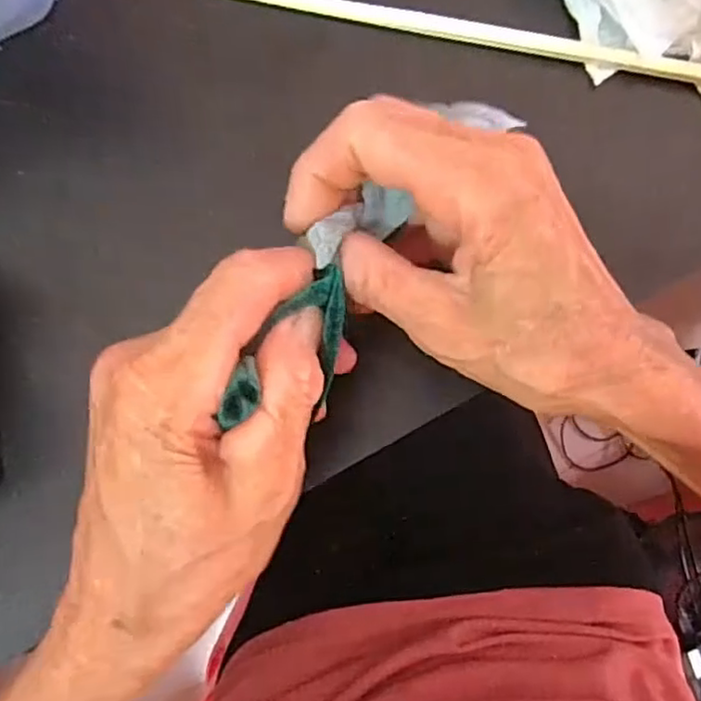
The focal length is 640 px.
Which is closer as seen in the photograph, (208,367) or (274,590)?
(208,367)

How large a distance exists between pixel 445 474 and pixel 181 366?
14.72 inches

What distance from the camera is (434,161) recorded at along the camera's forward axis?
18.2 centimetres

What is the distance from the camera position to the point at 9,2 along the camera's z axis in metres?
0.276

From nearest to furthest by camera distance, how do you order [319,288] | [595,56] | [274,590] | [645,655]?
[319,288]
[595,56]
[645,655]
[274,590]

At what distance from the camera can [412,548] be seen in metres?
0.496

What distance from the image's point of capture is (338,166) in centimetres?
19.5

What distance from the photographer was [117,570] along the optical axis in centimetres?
18.0

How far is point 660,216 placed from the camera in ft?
0.885

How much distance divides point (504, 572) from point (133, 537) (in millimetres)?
397

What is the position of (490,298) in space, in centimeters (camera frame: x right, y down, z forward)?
(4.2, -1.6, 18.8)

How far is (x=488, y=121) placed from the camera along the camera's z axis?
0.234 metres

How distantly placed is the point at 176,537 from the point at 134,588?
18mm

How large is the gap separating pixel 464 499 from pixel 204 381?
0.381m

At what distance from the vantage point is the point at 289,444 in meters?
0.188

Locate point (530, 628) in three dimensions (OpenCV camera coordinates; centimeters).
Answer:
(11.2, 17.1, 37.6)

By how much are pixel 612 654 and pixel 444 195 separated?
327 mm

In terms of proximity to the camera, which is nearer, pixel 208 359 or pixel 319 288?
pixel 208 359

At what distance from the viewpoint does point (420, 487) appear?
0.509 metres

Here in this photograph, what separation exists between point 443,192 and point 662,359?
8.7 centimetres

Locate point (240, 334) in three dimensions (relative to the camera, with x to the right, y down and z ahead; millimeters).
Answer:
(-29, -4, 184)

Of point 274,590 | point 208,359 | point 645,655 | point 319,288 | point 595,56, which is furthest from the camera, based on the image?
point 274,590

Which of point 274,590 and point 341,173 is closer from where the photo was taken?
point 341,173
